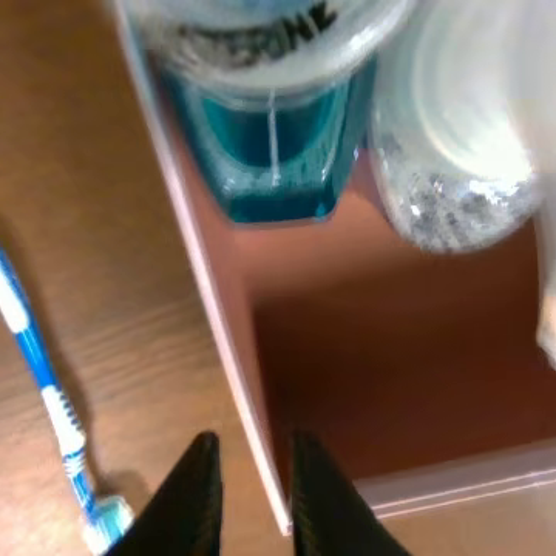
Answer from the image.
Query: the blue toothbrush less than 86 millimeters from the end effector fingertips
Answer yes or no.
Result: No
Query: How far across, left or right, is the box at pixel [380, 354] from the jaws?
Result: 58 millimeters to the right
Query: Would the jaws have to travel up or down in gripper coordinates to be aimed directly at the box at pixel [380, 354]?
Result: Down
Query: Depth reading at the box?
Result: 242 millimeters
